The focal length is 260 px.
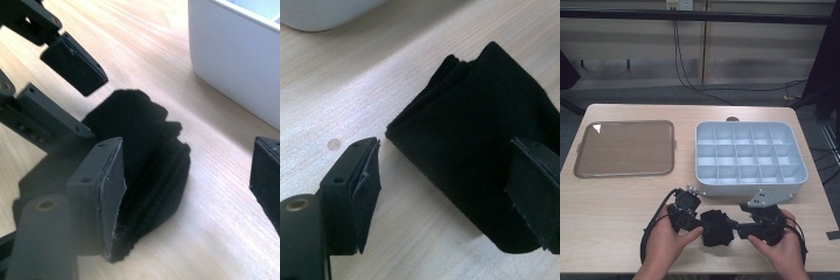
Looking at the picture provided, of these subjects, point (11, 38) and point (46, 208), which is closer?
point (46, 208)

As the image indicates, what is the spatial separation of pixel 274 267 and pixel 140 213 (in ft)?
0.26

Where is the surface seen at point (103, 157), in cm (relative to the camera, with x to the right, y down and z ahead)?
(-1.1, 0.6, 8.2)

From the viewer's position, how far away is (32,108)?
0.12 metres

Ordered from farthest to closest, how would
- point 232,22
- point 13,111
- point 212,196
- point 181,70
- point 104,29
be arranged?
point 104,29, point 181,70, point 212,196, point 232,22, point 13,111

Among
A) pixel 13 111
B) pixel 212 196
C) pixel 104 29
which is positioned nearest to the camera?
pixel 13 111

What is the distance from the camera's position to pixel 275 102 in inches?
6.06

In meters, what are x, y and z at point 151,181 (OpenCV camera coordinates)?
(0.008, 0.026, 0.159)

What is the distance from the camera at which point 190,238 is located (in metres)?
0.15

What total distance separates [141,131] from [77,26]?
0.544 feet

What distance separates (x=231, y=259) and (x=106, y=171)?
10.6 cm

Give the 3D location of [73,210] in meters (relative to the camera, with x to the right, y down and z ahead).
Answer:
(-0.017, 0.018, 0.067)

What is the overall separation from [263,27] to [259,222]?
10.9cm

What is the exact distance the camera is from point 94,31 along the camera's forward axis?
0.27 meters

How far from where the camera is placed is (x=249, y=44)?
0.14m

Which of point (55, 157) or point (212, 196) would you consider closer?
point (55, 157)

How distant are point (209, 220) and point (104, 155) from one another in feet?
0.32

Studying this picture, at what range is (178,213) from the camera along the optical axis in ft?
0.52

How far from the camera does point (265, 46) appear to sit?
0.13 metres

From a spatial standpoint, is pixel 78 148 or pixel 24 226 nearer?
pixel 24 226

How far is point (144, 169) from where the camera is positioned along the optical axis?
0.535ft

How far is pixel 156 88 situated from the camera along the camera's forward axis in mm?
213

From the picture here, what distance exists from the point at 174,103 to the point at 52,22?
10.0 centimetres
